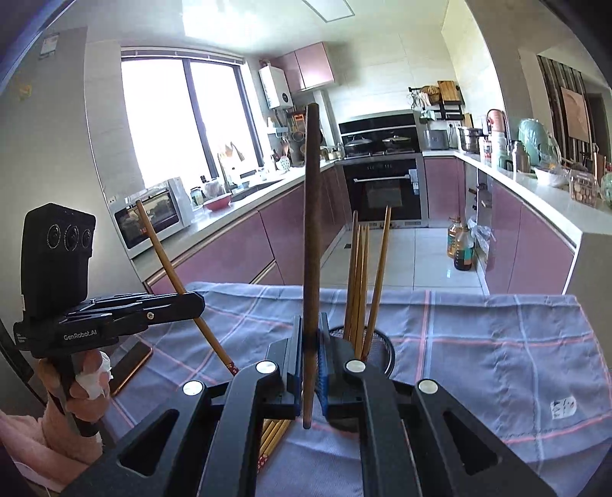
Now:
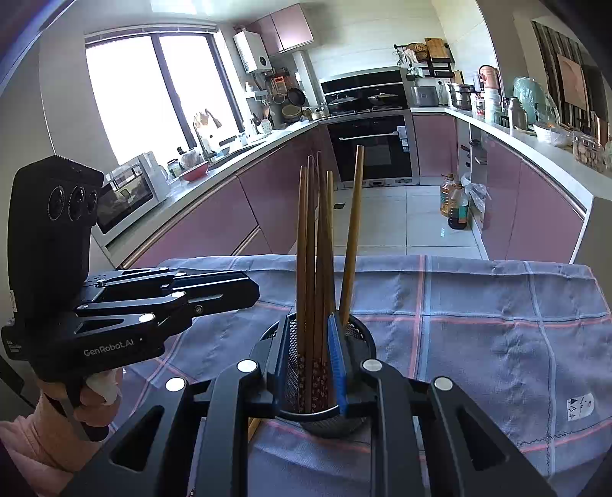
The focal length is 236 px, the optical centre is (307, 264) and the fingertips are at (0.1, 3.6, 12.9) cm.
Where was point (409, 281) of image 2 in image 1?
[417, 311]
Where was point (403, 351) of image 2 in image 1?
[411, 364]
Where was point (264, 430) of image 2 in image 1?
[295, 427]
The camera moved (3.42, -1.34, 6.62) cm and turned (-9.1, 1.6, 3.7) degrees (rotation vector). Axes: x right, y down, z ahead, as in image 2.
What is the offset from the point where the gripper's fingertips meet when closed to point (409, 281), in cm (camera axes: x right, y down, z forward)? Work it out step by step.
In image 1: (417, 311)
Lens distortion: too large to triangulate
Depth by eye ~ 28.3 cm
Right of the camera ~ 13.2 cm
Down from the camera ~ 2.1 cm
Offset = (right, down, depth) - fingertips = (13.2, 2.1, 28.3) - (0.1, 3.6, 12.9) = (13.1, -1.5, 15.4) cm
Would closing now pinch that exact spot? no
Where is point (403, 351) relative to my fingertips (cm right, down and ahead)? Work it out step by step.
In image 1: (411, 364)
Lens distortion: too large to triangulate
Depth by eye ~ 22.0 cm
Right of the camera ~ 10.0 cm
Down from the camera ~ 9.1 cm
Offset = (right, down, depth) - fingertips = (10.0, 9.1, 22.0) - (0.1, 3.6, 12.9) = (9.9, 5.5, 9.1) cm
Would closing now pinch that exact spot? no
